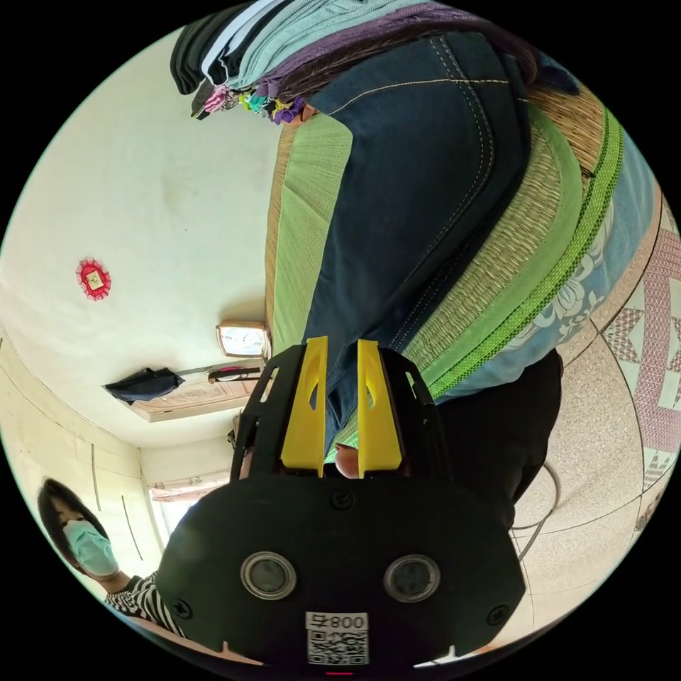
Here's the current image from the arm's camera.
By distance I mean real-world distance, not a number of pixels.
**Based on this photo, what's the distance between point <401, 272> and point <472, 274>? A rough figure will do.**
7 centimetres

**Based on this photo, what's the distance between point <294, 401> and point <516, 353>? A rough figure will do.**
16 centimetres

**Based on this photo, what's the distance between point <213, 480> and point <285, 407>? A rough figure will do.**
349 centimetres

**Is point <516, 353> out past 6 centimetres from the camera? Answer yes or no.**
Yes

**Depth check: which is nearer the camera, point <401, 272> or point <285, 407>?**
Point <285, 407>

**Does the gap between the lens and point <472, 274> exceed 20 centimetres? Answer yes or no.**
No

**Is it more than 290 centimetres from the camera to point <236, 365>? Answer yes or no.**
No

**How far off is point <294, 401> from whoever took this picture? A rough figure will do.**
8 centimetres

